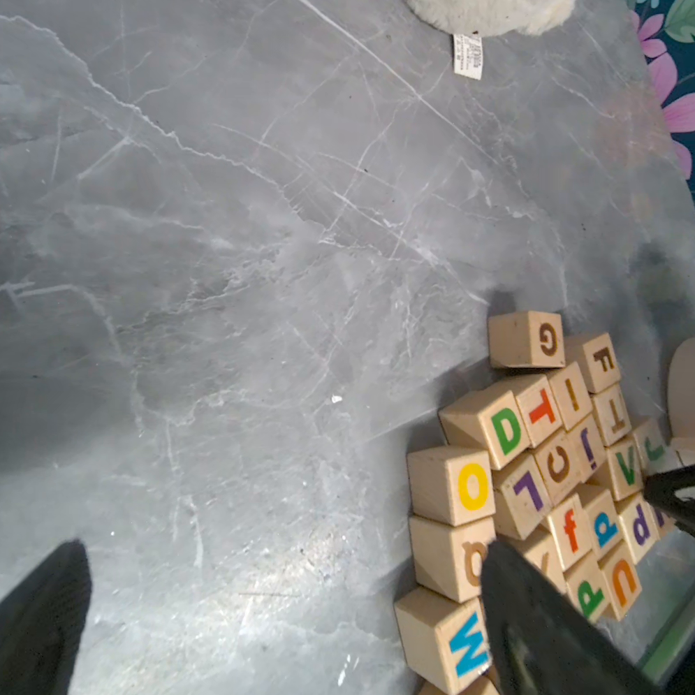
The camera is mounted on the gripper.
- tool tip to the light-wood letter block @ (448, 472) along axis: 10.1 centimetres
- the light-wood letter block @ (448, 472) horizontal side vs hand: Right
